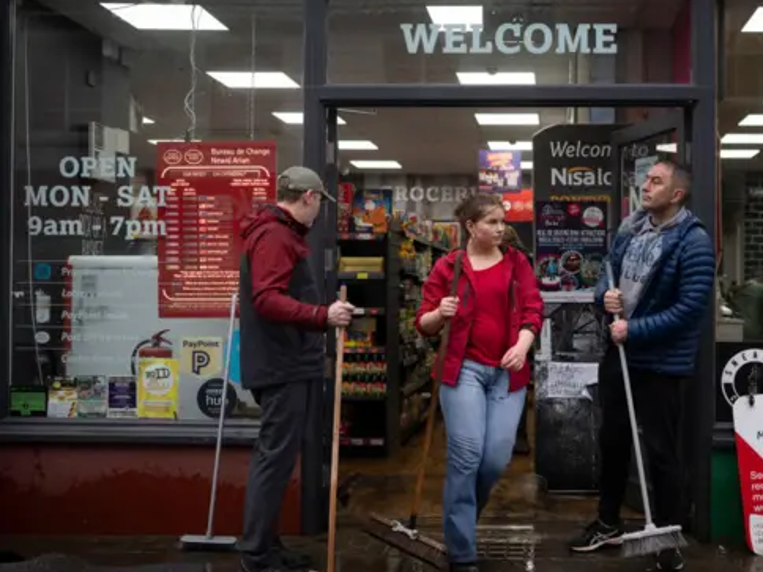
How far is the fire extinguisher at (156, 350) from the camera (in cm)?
561.7
